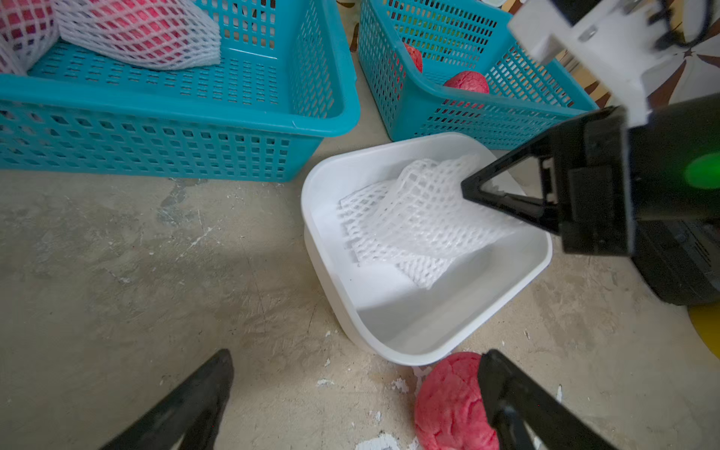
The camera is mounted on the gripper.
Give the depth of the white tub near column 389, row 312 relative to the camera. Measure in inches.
9.3 in
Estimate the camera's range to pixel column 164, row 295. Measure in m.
0.186 m
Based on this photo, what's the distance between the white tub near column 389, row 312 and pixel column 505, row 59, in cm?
52.7 cm
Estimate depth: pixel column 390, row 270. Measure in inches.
10.0 in
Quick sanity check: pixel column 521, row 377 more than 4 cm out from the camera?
Yes
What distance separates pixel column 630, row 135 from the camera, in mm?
131 mm
